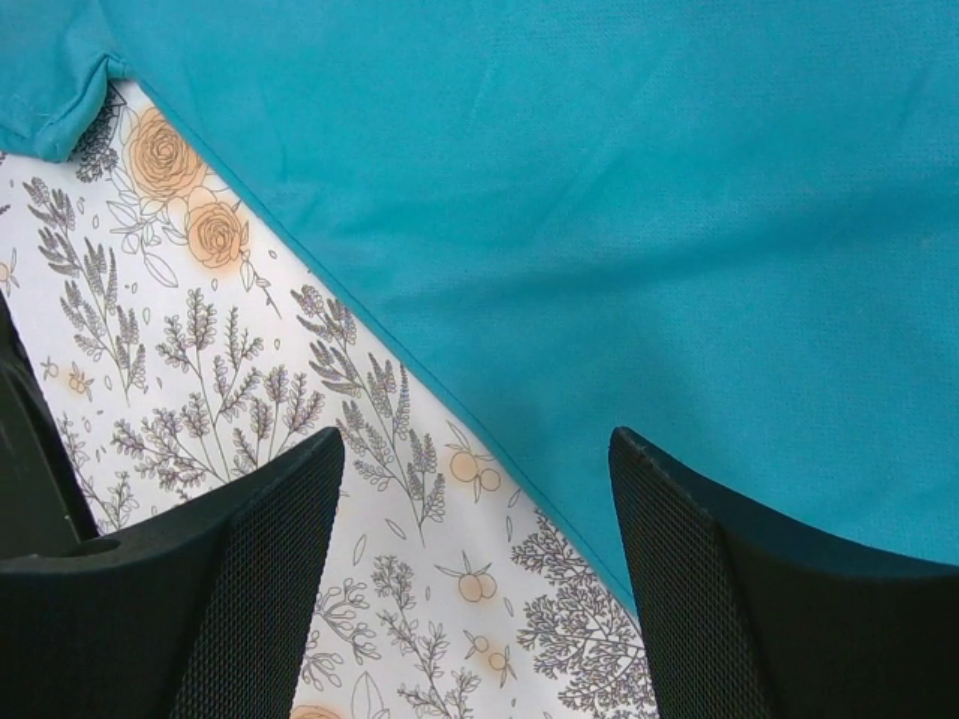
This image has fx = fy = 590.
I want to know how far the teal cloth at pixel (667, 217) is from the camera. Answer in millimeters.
approximately 193 millimeters
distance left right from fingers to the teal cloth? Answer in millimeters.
63 millimeters right
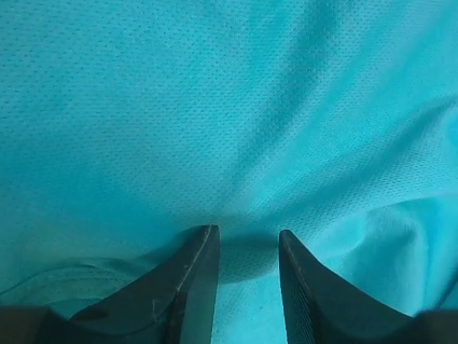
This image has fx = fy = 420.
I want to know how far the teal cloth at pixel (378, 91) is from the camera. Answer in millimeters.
approximately 169 millimeters
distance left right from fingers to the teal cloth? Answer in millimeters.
53 millimeters right
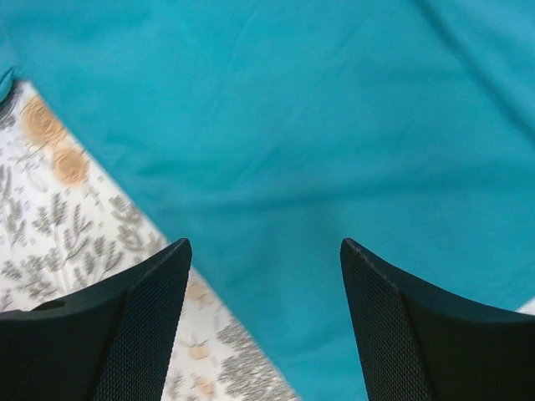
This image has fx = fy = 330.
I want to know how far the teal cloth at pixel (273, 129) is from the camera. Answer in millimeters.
approximately 232 millimeters
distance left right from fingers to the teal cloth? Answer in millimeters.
5 millimeters right
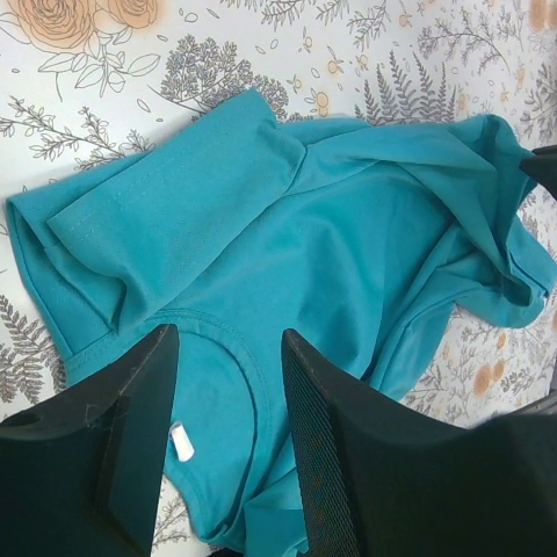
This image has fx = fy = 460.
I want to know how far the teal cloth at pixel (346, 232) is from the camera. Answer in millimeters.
approximately 331 millimeters
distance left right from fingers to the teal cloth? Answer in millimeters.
85 millimeters right
